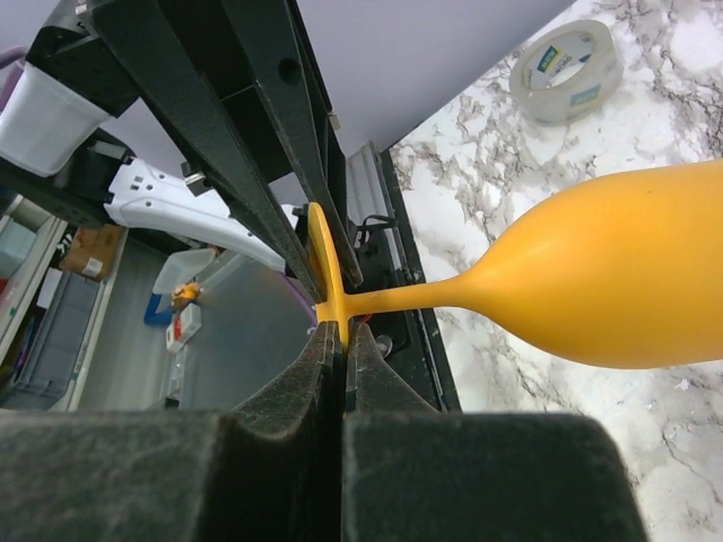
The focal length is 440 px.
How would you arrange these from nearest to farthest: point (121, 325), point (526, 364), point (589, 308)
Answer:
point (589, 308), point (526, 364), point (121, 325)

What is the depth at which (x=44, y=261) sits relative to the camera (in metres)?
2.037

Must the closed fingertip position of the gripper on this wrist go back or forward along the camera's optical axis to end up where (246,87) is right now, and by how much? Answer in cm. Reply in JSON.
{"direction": "forward", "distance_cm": 2.8}

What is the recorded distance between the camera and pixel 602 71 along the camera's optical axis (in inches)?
17.84

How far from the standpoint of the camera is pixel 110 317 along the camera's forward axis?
7.709ft

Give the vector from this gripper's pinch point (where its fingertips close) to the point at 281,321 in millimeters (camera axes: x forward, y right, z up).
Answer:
(540, -123, -54)

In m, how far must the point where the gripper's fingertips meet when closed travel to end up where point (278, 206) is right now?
0.054

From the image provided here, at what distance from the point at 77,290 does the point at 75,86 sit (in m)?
2.183

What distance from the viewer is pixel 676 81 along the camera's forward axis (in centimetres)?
42.4

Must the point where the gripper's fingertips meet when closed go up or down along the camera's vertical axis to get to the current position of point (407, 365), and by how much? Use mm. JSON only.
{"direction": "down", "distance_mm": 82}

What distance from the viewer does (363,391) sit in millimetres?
85

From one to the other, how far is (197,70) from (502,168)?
1.446 feet

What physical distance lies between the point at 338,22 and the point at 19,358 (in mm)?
1961

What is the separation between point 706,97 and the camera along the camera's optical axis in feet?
1.304

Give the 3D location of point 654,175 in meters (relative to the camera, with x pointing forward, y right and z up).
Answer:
(0.152, 0.101, 0.034)

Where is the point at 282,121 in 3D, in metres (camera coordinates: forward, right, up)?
(0.158, -0.029, 0.055)

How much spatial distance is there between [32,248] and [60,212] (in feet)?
7.139

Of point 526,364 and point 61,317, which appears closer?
point 526,364

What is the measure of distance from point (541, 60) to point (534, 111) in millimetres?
68

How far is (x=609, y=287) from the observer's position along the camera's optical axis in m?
0.140

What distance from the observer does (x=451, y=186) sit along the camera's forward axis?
0.572m

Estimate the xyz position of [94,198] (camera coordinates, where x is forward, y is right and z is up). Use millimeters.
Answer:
(440, -272, 76)

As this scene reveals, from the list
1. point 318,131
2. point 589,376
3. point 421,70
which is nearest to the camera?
point 318,131

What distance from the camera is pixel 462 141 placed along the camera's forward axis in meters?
0.595

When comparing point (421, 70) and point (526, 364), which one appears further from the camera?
point (421, 70)

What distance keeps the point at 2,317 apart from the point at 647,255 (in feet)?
7.870

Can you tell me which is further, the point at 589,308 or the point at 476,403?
the point at 476,403
